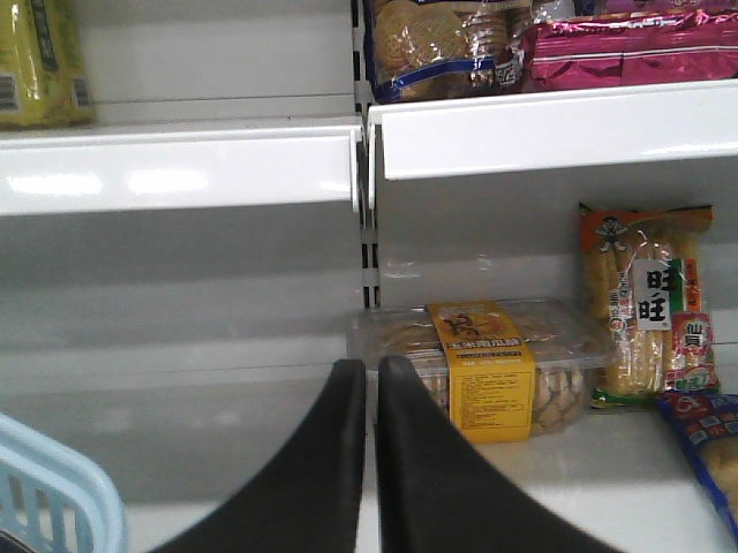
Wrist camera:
### Quick one: is the basket at pixel x=60, y=501 right or left of the gripper in the frame?
left

### Horizontal position check: is the basket at pixel x=60, y=501 right or left of the yellow label in the image?
left

### Assess: does a 8 in forward motion of the gripper take the fingertips past the yellow label? (Y/N)
N

### Judging by the image, which way, down or up, should the basket at pixel x=60, y=501 go to reach the yellow label?
up

### is the yellow label closer to the camera than the basket at pixel x=60, y=501 or farther? one word please
farther

